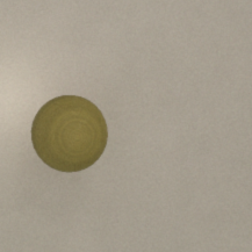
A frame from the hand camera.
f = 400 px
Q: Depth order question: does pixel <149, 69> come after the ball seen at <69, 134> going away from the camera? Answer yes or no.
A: yes
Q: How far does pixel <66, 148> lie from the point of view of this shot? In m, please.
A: 0.190 meters
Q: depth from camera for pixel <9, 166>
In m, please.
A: 0.219 meters
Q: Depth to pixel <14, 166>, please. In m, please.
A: 0.220 meters
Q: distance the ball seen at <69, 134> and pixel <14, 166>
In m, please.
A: 0.051 meters
